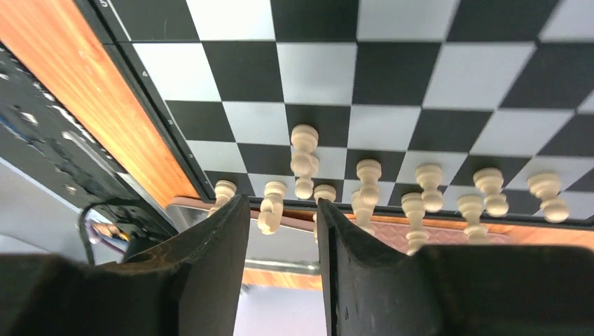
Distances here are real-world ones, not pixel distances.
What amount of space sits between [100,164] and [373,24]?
0.279m

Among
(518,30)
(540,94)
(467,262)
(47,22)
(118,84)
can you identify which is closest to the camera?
(467,262)

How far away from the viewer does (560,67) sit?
0.415ft

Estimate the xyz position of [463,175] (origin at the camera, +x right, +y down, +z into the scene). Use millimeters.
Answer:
(110, 6, 194)

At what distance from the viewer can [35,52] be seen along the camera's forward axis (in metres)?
0.183

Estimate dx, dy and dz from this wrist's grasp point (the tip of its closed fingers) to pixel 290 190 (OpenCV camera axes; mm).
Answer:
(3, 1, 88)

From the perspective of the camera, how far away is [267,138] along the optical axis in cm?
18.9

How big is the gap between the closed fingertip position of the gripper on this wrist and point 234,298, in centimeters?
5.0

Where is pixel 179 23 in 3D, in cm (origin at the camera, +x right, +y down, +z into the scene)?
(-5.1, -6.3, 13.2)

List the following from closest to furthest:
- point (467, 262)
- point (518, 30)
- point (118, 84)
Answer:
point (467, 262), point (518, 30), point (118, 84)

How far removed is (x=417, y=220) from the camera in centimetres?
21.1

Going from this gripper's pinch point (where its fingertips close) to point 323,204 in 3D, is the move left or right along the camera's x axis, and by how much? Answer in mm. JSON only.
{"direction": "right", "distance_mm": 19}

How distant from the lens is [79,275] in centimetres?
3.8

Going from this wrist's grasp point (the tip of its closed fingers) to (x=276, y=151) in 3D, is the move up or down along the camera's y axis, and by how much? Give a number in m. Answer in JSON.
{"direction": "up", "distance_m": 0.028}

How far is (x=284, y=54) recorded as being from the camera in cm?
13.9

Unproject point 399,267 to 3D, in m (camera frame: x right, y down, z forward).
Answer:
(0.015, 0.014, 0.042)

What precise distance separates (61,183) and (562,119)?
421 mm

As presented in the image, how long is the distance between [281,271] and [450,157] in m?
0.333

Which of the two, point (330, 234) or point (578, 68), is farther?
point (578, 68)

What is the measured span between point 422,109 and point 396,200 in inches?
3.71

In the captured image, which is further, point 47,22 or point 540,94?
point 47,22

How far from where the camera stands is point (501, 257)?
0.109 feet

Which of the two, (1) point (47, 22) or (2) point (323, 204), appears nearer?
(2) point (323, 204)

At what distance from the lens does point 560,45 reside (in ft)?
0.391

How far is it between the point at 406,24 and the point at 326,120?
0.211ft

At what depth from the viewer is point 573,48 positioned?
0.393ft

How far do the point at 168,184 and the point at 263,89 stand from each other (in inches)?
7.39
